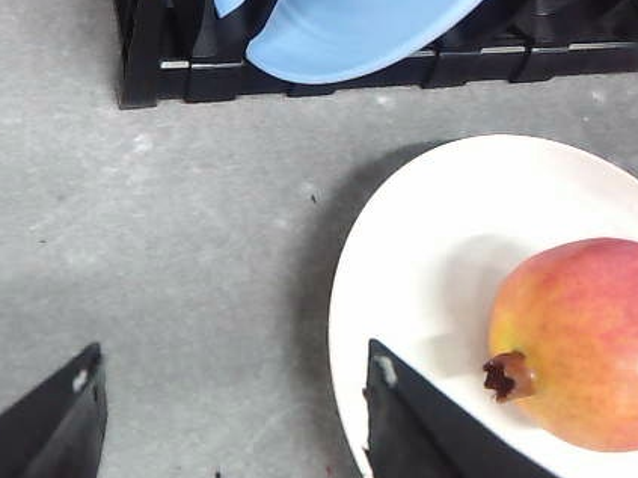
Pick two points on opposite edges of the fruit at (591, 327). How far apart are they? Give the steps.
Real span: about 7.3 cm
Endpoints: (591, 240), (591, 448)
Span in the image = 448 - 240 = 208 px
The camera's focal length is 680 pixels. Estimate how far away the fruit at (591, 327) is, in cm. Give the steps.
Depth = focal length * real span / span in the image = 680 * 7.3 / 208 = 23.9 cm
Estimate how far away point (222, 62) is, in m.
0.301
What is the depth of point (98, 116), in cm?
30.2
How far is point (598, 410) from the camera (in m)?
0.225
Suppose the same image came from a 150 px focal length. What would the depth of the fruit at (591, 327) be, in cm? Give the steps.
Depth = focal length * real span / span in the image = 150 * 7.3 / 208 = 5.3 cm
